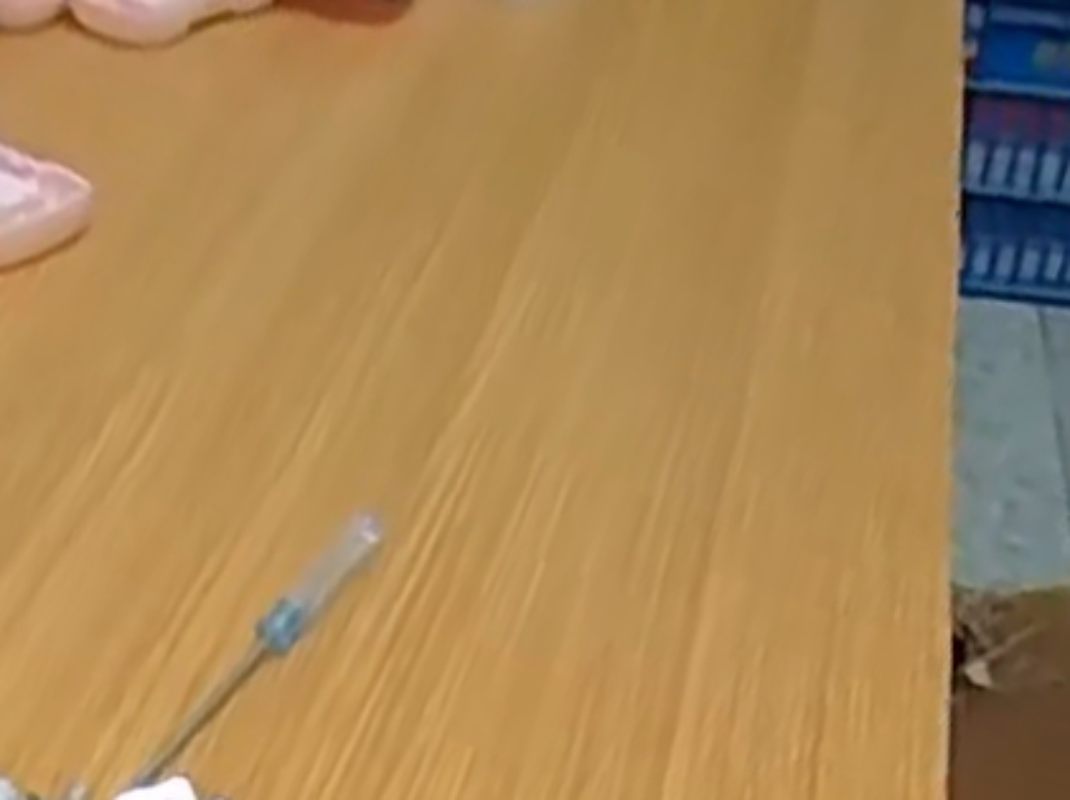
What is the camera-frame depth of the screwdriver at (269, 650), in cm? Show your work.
Edge pixels: (379, 519), (128, 789)
Actual size across the view ≈ 9.4 cm
Size in pixels = √((379 - 128)² + (789 - 519)²) = 369 px
Focal length ≈ 1880 px
Distance = focal length × actual size / size in pixels = 1880 × 9.4 / 369 = 47.9 cm
